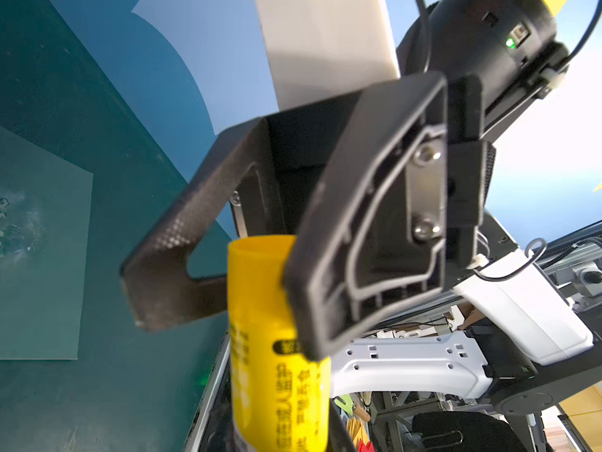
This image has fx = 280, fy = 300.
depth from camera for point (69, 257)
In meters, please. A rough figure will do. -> 0.26
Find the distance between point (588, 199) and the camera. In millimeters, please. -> 583
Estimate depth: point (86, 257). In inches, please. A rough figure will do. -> 11
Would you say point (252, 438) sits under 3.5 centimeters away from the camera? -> No.
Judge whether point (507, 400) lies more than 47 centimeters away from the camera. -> No.
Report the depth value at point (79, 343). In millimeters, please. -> 239
